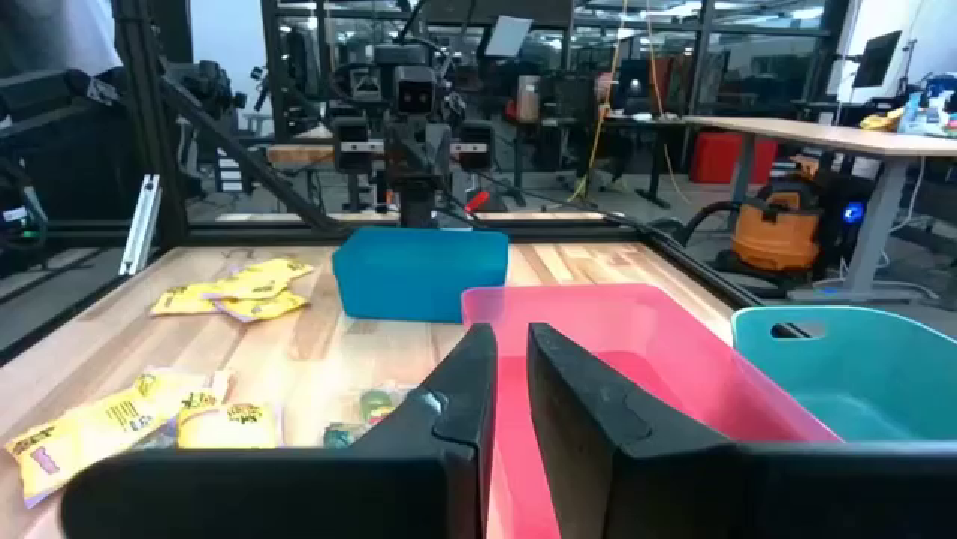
Query: Need to align with the yellow packet at (228, 425): what's my horizontal and vertical correction? A rough figure will do. Answer in a sentence.
Result: Move the gripper 7 inches to the left and 6 inches down.
Query: Is 30 inches more than the distance from the fingertips to the blue bin at (407, 270)? Write 1 for yes and 0 for no.
Result: 1
Query: Depth estimate for the yellow packet at (228, 425), please. A rough figure will do. Tell me briefly.
Result: 13 inches.
